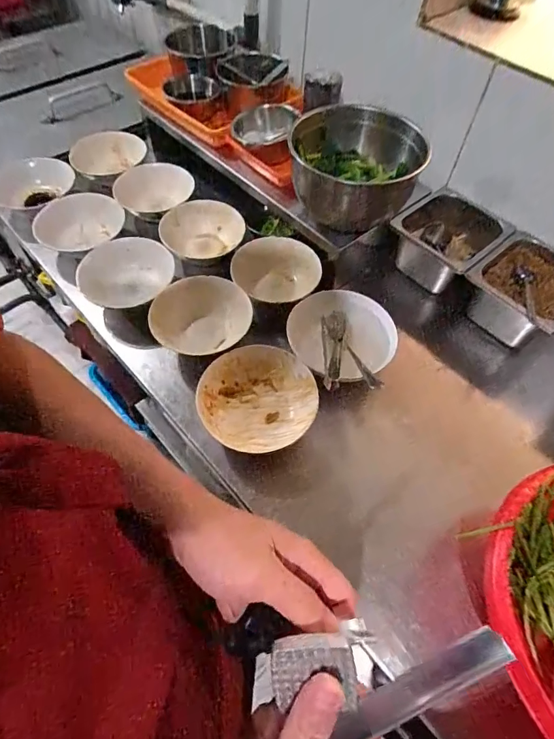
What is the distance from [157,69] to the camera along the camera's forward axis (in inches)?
35.68

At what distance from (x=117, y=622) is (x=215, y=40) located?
4.150 feet

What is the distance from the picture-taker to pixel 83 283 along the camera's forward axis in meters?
0.803

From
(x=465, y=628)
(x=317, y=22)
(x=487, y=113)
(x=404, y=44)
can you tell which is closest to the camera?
(x=465, y=628)

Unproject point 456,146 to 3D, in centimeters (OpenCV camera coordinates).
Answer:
(32.3, -40.2, 77.0)

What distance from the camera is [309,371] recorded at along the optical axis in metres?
0.643

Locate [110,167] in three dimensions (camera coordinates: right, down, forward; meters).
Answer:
(-0.405, -0.492, 1.039)

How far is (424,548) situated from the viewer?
551mm

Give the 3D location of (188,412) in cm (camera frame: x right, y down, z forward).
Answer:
(-13.7, 6.6, 66.2)

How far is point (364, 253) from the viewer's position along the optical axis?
78.8 cm

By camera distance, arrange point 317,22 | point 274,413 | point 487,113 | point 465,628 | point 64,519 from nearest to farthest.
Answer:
point 64,519, point 465,628, point 274,413, point 487,113, point 317,22

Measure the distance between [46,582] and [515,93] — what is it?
0.857 m

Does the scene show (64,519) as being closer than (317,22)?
Yes

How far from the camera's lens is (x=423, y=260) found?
79.8cm

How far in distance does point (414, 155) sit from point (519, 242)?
23.1 cm

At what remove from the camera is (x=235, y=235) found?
827mm

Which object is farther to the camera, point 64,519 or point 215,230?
point 215,230

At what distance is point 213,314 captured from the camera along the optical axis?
0.711m

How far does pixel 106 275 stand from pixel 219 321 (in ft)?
0.824

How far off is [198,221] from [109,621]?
0.722 m

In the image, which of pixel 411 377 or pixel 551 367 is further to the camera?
pixel 551 367

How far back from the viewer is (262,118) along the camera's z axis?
81.1 centimetres

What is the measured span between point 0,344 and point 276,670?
29.2 centimetres
